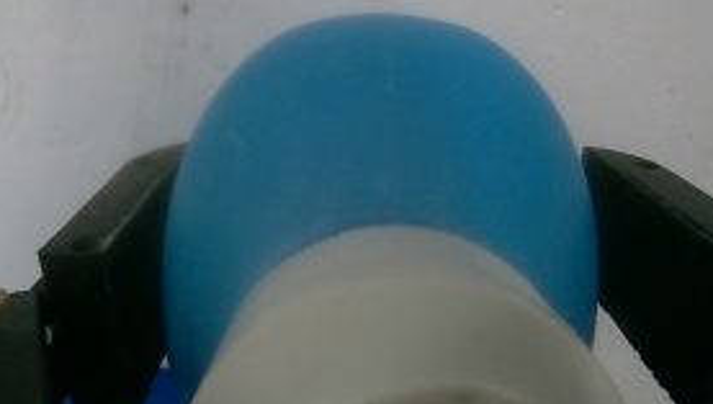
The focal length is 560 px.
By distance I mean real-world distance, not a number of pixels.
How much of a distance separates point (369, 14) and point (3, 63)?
0.143m

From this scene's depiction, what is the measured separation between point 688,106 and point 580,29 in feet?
0.176

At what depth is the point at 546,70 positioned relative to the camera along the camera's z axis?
0.705ft

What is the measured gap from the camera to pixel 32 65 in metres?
0.207

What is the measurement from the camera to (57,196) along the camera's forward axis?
22.1 centimetres

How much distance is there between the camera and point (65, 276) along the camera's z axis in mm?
69

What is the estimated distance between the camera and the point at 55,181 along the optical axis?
220mm

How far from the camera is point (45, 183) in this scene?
0.220 metres

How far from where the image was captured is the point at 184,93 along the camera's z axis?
212mm

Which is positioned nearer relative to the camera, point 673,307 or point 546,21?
point 673,307

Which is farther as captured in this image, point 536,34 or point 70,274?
point 536,34

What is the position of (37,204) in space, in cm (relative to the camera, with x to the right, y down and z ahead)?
(-13.1, 0.1, 22.2)

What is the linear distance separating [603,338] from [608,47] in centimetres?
12.2

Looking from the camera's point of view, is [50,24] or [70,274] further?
[50,24]

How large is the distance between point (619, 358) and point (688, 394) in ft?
0.604

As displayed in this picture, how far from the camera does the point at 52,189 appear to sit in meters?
0.220

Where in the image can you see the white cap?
(405, 369)

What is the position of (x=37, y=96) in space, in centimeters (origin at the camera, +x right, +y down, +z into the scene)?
(-12.6, -4.1, 21.0)
